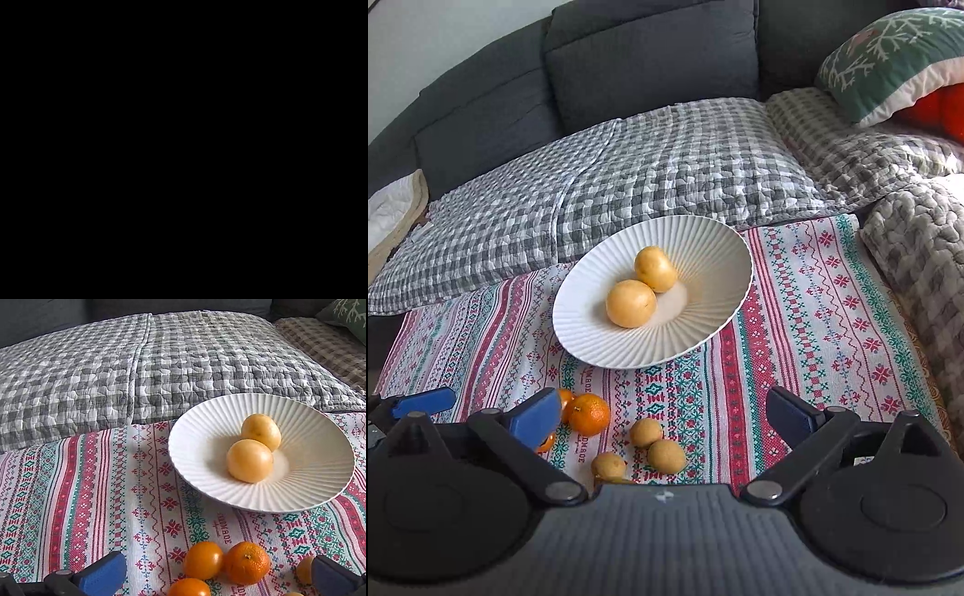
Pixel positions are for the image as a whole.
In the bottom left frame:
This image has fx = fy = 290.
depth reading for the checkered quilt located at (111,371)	427 mm
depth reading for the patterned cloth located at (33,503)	310 mm
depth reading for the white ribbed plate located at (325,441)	323 mm
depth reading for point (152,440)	376 mm
